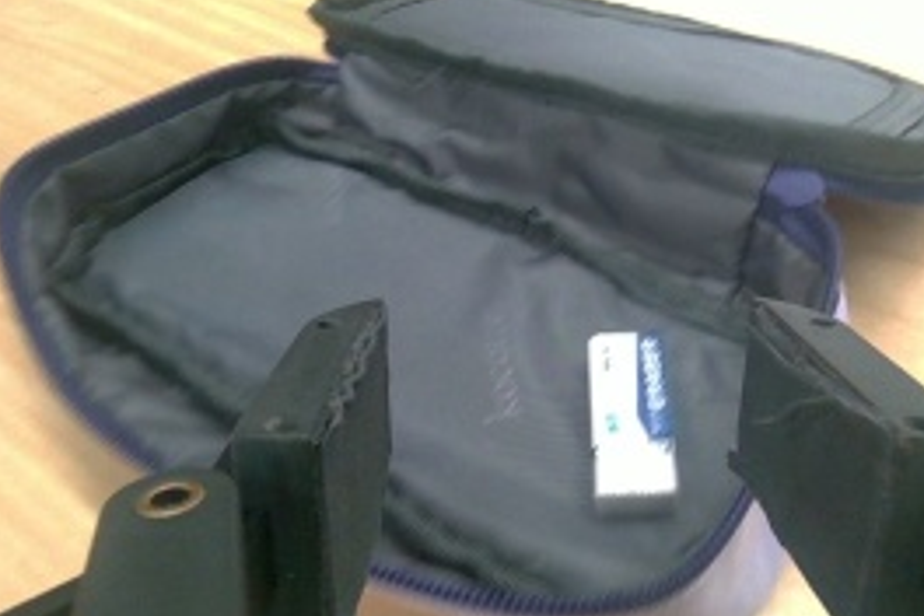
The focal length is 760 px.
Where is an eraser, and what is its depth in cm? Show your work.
Position in the image: (631, 421)
Edge pixels: (593, 422), (670, 418)
Size in pixels = √((670 − 593)² + (422 − 418)²) = 77 px
Actual size ≈ 1.7 cm
Depth = focal length × actual size ÷ size in pixels = 760 × 1.7 ÷ 77 = 16.8 cm
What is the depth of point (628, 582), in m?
0.152
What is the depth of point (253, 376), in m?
0.194
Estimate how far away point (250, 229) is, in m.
0.236
